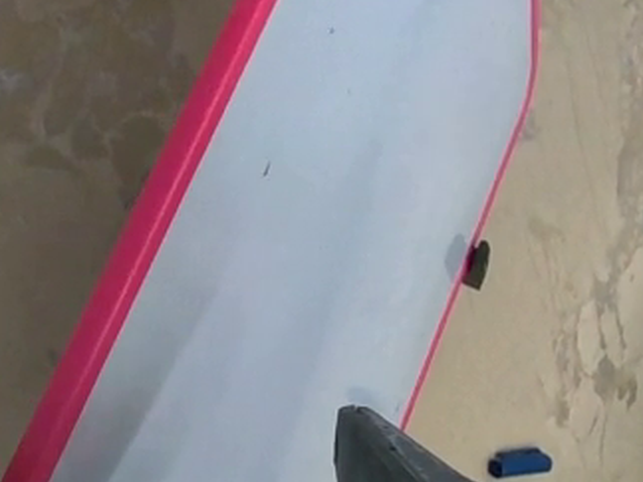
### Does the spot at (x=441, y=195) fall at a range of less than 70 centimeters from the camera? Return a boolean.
true

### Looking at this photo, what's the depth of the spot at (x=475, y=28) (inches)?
12.6 inches

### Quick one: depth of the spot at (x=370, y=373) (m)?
0.329 meters

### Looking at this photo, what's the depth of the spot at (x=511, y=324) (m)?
0.495 meters

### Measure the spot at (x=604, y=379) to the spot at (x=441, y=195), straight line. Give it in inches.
10.2 inches

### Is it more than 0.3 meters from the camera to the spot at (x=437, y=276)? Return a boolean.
true

